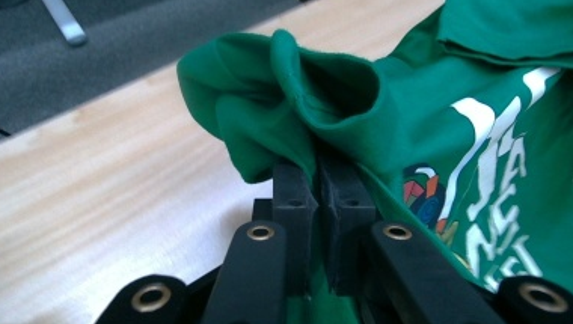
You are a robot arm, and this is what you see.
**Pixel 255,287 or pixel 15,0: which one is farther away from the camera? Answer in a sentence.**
That would be pixel 15,0.

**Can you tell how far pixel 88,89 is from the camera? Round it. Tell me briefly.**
About 42 inches from the camera.

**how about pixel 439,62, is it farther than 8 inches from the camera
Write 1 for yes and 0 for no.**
0

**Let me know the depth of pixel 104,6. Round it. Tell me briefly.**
51 inches.

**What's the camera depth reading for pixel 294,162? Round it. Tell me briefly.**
Maybe 4 inches.

